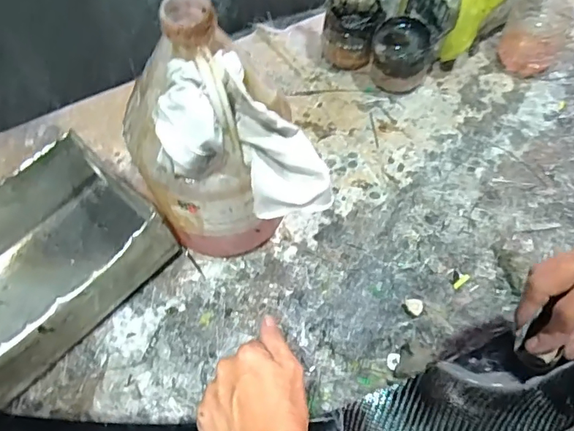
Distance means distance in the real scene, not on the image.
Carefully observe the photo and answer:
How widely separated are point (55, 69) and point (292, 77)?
0.794 meters

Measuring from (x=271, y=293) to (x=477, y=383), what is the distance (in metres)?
0.248

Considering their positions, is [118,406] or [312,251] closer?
[118,406]

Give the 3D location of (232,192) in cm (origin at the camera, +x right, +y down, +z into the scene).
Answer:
(-4.8, -2.0, 41.9)

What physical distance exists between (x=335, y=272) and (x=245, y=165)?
207 millimetres

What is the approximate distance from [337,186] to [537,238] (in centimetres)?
25.3

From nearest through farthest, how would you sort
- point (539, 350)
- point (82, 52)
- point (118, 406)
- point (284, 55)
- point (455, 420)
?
1. point (539, 350)
2. point (455, 420)
3. point (118, 406)
4. point (284, 55)
5. point (82, 52)

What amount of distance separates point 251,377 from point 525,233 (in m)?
0.396

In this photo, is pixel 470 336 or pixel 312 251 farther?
pixel 312 251

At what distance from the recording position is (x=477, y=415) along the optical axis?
381 millimetres

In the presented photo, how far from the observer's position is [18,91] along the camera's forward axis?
1.171m

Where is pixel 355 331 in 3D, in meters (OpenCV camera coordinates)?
(0.076, 0.128, 0.512)

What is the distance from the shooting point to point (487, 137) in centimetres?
64.0

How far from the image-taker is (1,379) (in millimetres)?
439

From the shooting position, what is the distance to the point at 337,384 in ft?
1.594

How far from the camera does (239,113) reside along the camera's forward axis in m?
0.387

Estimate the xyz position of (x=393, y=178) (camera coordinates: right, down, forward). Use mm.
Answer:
(141, -49, 615)

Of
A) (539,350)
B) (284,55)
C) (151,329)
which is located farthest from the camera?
(284,55)

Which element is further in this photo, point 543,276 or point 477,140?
point 477,140

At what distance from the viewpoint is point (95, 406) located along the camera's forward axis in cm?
48.7

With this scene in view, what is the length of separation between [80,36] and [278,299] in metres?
1.005

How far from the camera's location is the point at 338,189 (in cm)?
61.4

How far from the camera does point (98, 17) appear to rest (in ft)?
4.004
